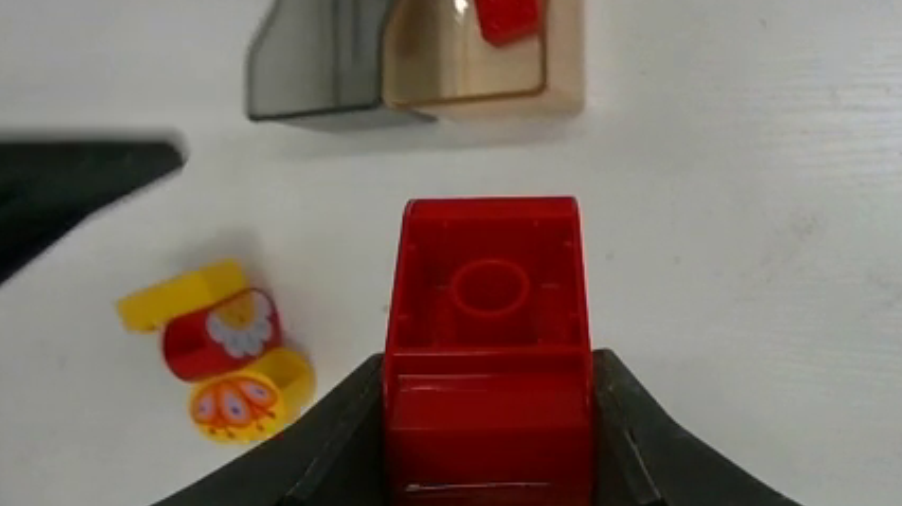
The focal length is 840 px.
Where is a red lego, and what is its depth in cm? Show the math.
Location: (483, 350)
Opposite edges: (386, 359), (591, 359)
Span in the image = 591 - 386 = 205 px
Actual span ≈ 3.1 cm
Depth = focal length × actual span / span in the image = 840 × 3.1 / 205 = 12.7 cm
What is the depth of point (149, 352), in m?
0.522
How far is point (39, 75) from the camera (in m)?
0.561
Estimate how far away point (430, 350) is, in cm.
12.7
